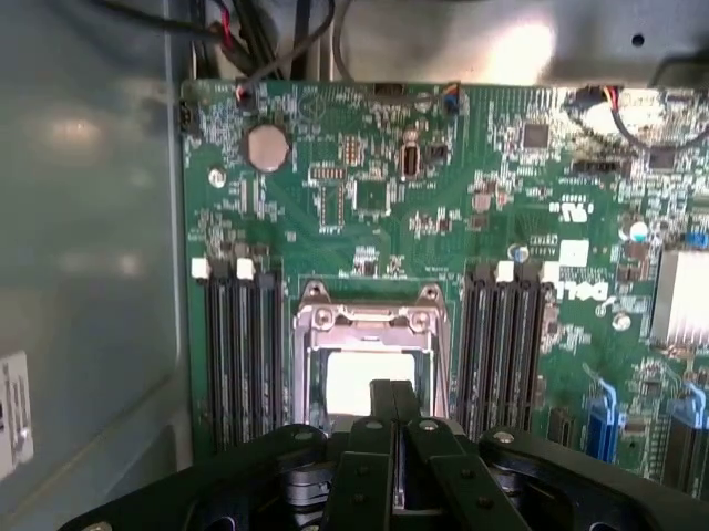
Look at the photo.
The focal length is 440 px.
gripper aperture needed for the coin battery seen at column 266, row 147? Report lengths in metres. 0.018 m
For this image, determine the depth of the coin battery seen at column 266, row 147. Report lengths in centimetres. 19.5 cm
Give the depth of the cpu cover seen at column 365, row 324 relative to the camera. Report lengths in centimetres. 20.6 cm
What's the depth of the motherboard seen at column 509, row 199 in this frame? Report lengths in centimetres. 20.0 cm
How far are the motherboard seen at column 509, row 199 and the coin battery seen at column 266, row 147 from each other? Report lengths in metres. 0.113 m
